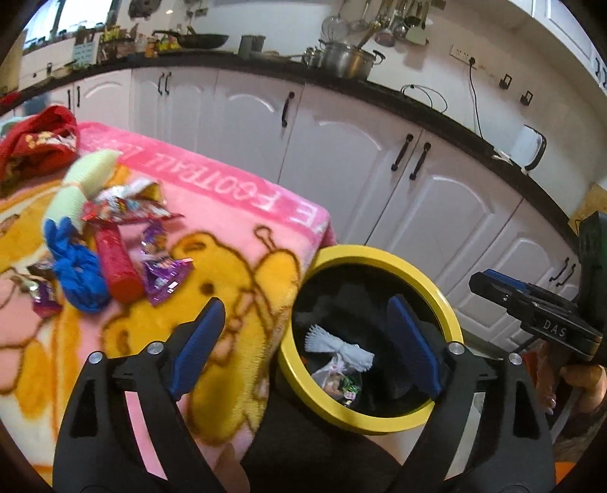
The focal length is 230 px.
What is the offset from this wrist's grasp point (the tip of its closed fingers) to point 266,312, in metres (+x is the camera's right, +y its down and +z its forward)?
(-0.030, 0.024, 0.054)

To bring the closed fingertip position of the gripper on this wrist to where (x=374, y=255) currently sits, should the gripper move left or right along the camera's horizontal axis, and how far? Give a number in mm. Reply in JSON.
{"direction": "right", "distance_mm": 112}

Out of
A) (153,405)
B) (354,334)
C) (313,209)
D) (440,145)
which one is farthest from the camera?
(440,145)

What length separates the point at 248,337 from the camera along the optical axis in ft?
0.535

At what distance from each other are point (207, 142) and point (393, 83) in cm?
94.4

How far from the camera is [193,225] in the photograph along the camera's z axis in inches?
9.17

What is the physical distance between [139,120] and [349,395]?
5.556 ft

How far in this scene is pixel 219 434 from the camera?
10.8 centimetres

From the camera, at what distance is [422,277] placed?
344 millimetres

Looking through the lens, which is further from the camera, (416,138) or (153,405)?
(416,138)

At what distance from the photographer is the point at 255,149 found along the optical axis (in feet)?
2.740

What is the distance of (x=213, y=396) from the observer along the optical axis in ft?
0.402

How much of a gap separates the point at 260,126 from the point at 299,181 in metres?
0.257

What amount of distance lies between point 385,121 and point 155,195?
2.052 ft

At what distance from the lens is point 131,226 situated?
0.667 feet

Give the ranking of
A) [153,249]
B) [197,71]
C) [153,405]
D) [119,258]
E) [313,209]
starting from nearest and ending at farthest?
[153,405] < [119,258] < [153,249] < [313,209] < [197,71]

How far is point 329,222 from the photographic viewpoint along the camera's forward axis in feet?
1.114

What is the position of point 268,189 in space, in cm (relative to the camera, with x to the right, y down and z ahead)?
(-5.0, -7.4, 32.7)

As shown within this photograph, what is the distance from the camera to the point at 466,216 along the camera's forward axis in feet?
1.988

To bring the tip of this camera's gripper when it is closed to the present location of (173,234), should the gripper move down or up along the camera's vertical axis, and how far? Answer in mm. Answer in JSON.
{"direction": "up", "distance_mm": 41}

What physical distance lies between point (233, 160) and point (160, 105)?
2.031 feet

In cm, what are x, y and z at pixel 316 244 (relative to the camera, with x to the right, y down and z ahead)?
(1.6, 0.3, 28.3)

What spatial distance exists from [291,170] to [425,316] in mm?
659

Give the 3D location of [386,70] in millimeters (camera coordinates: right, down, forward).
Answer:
(415, -853, 885)

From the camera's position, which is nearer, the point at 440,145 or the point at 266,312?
the point at 266,312

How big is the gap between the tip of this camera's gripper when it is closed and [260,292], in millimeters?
75

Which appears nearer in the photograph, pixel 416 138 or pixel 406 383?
pixel 406 383
